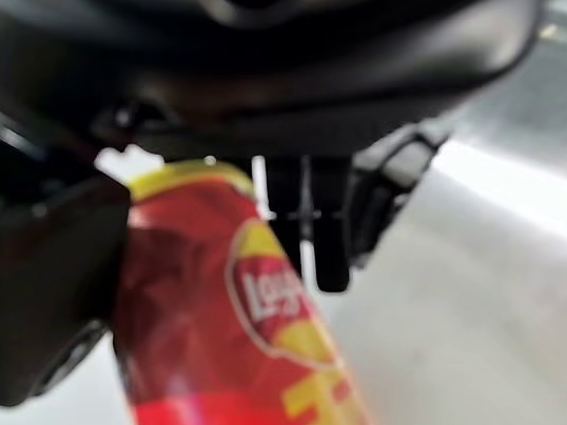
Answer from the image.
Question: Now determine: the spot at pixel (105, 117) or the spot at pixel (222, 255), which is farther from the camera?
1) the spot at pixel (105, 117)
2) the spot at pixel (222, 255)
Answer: 2

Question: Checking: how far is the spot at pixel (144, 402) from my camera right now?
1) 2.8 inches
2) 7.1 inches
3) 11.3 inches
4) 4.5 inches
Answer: 1

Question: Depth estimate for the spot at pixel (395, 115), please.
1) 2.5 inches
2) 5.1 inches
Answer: 1

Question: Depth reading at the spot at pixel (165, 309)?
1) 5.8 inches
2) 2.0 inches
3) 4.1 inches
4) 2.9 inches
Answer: 4

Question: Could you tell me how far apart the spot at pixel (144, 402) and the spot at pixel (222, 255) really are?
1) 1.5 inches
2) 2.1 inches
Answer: 1

